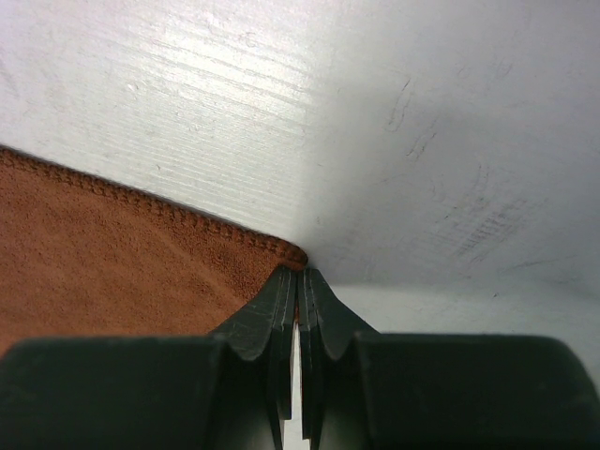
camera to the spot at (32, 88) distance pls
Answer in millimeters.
Around 117 millimeters.
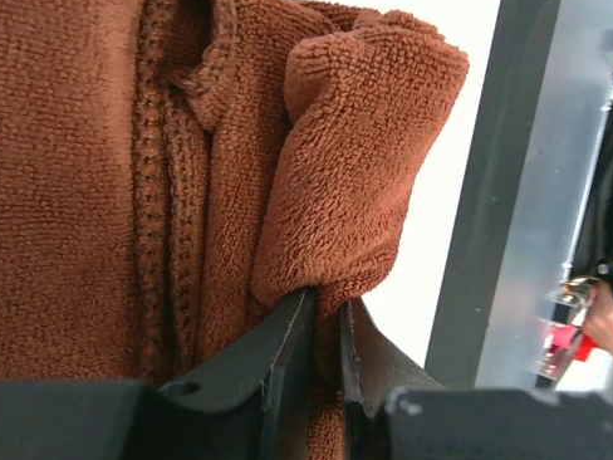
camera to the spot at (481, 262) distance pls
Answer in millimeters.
Around 378 millimeters.
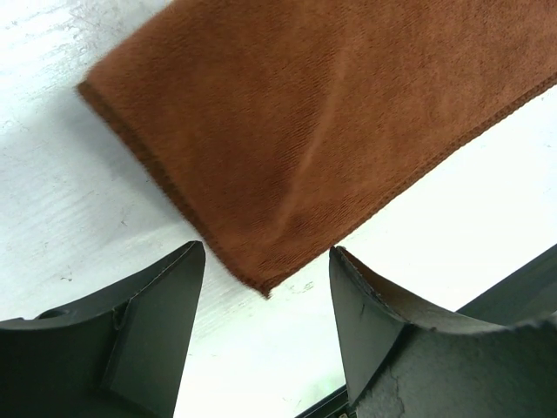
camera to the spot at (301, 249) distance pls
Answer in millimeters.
Around 192 millimeters.
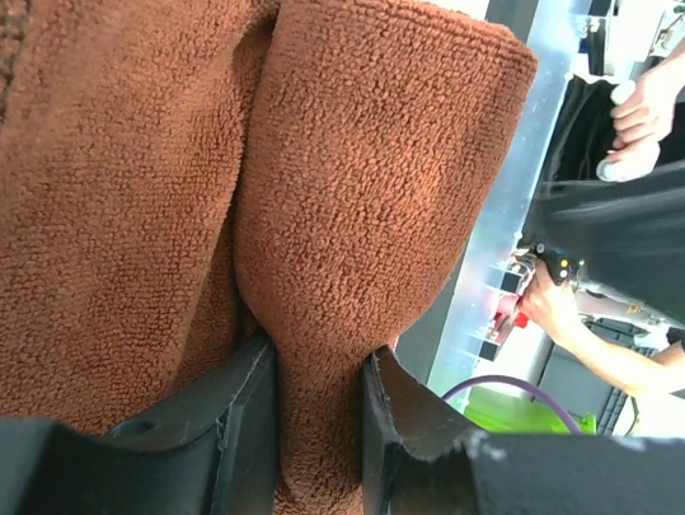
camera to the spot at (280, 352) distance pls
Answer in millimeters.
Around 118 millimeters.
